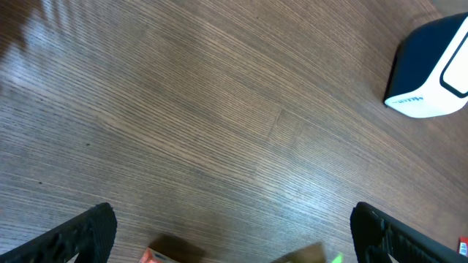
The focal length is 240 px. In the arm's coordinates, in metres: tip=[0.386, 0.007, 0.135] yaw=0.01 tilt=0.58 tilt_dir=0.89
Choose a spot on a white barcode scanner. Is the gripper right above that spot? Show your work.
White barcode scanner: at (426, 93)
Where the gripper would land: (175, 162)
Offset right in the picture ~ 0.299 m
Offset up in the picture ~ 0.079 m
Picture right, in the arm's axes = (cos(yaw), sin(yaw)) = (cos(0.01), sin(0.01)) = (1.000, 0.010)
Picture up, in the arm's axes = (-sin(yaw), cos(yaw)) = (-0.010, 1.000)
Move = offset right * picture right + offset up * picture up = 0.299 * (1.000, 0.010) + 0.079 * (-0.010, 1.000) = (0.298, 0.082) m
Target = tip + move = (0.386, 0.007) + (0.298, 0.082) = (0.684, 0.089) m
Distance to move = sqrt(0.298**2 + 0.082**2) = 0.309 m
Lined up (within 0.02 m)? 0.309 >= 0.02, so no
